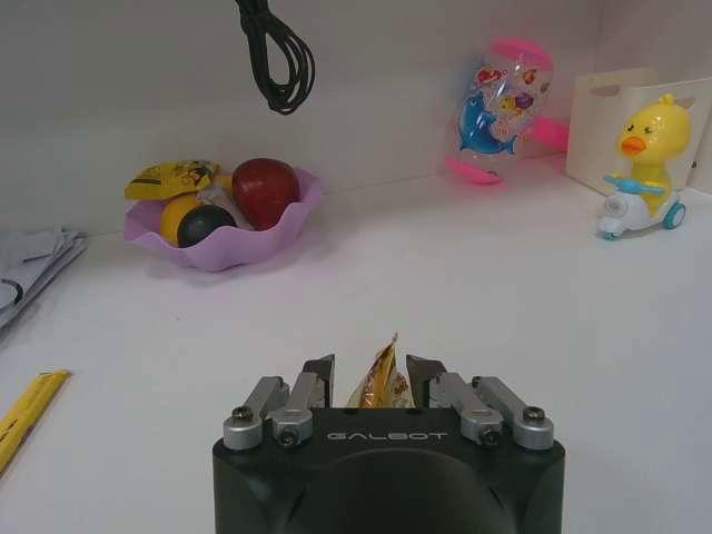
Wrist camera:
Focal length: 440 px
**Question:** Estimate how far from the lens the yellow duck toy located at (x=642, y=166) is.
**Answer:** 399mm

**Question:** Taking depth into account, what's the distance between the spot at (x=579, y=508) and the yellow duck toy located at (x=642, y=166)?
**Answer:** 327mm

**Question:** Do you think the spot at (x=611, y=148) or the spot at (x=365, y=344) is closer to the camera?
**Answer:** The spot at (x=365, y=344)

**Question:** Depth estimate for the pink toy located at (x=506, y=106), please.
**Answer:** 508mm

**Question:** Compared with the spot at (x=551, y=365), is the spot at (x=48, y=124) farther from the camera? Write 1 for yes and 0 for no.
**Answer:** 1

